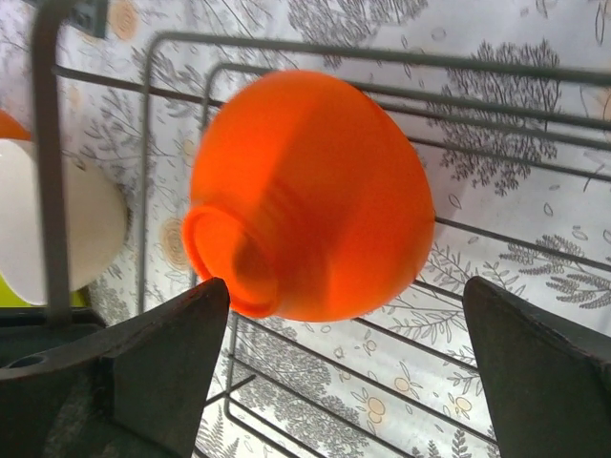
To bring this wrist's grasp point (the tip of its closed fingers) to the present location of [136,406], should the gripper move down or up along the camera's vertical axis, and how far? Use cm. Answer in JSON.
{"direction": "down", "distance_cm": 1.7}

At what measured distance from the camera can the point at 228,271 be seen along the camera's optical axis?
15.0cm

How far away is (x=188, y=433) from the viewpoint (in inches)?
4.55

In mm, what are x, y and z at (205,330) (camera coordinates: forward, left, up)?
(128, 30, -31)

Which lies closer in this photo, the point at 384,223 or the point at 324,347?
the point at 384,223

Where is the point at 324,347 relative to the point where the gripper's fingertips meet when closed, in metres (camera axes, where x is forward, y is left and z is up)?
(0.100, 0.003, -0.052)

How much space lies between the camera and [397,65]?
192 millimetres

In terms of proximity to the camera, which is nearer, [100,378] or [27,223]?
[100,378]

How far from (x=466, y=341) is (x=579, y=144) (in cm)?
10.3

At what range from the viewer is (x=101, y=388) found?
0.253 ft

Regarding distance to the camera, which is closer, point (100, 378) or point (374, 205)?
point (100, 378)

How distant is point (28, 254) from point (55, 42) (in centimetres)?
24.8

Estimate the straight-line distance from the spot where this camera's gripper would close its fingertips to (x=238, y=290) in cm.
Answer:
3.8

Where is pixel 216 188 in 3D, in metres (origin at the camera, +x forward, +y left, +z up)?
(0.143, 0.030, 0.014)

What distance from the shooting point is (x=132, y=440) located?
8.7 cm

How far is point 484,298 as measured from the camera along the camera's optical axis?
0.395ft

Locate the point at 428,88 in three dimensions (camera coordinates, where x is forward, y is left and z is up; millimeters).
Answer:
(185, -57, 65)

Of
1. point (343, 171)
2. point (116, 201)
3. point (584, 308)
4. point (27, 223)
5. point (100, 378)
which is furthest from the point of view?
point (27, 223)

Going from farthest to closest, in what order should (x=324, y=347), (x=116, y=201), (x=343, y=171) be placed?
(x=116, y=201)
(x=324, y=347)
(x=343, y=171)

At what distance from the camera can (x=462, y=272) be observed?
0.19 m

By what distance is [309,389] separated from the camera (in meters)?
0.26

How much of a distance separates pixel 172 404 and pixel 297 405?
0.602ft

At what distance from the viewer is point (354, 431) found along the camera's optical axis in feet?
0.81

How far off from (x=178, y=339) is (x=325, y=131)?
75 mm

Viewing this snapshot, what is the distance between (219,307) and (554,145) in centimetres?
14.5

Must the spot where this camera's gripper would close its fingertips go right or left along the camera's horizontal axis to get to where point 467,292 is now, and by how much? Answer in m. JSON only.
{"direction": "right", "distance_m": 0.042}

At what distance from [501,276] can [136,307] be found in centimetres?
29.1
